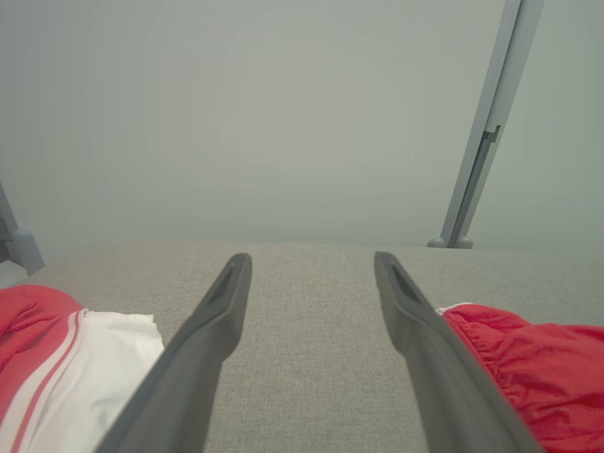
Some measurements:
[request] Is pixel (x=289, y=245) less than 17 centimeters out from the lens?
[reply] no
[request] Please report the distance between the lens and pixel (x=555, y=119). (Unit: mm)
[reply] Approximately 615 millimeters.
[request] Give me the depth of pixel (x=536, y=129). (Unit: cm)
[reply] It's 62.7 centimeters away.
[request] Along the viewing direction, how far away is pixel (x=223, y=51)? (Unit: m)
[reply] Approximately 0.558 meters.
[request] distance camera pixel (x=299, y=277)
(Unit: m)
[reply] The camera is 0.350 meters from pixel (x=299, y=277).
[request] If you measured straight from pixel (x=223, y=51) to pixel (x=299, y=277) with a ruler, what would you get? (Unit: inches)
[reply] The distance is about 17.4 inches.
